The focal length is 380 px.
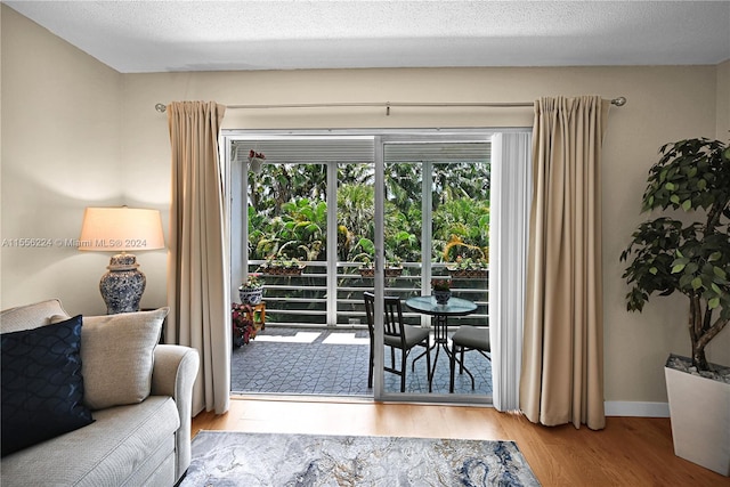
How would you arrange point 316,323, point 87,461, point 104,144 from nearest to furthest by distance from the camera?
point 87,461 < point 104,144 < point 316,323

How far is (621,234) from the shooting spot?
2.77m

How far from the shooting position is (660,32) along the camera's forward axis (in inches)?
92.0

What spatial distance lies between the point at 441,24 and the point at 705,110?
2.10 m

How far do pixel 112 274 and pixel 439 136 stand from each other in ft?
8.27

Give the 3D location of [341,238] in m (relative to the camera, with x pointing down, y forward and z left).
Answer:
(-0.06, 5.14, 0.32)

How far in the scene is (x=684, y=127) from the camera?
2750 mm

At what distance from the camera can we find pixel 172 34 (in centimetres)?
244

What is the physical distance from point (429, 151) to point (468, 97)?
18.8 inches

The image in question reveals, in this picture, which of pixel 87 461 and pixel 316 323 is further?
pixel 316 323

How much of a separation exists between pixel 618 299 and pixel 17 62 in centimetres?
420

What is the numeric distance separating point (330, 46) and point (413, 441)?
2.67 m

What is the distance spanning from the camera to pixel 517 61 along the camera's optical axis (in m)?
2.73

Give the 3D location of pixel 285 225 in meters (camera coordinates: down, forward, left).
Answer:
(-0.26, 5.33, 1.12)

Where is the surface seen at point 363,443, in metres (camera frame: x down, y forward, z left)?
(1.27, 2.41, 0.01)

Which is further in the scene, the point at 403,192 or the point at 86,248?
the point at 403,192

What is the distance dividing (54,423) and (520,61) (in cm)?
337

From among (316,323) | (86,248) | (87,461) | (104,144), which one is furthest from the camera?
(316,323)

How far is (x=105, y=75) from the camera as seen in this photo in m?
2.84

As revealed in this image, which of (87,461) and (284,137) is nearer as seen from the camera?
(87,461)

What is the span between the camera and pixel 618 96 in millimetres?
2770

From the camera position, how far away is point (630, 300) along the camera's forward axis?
2.65 m

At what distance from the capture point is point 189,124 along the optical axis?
2754 mm
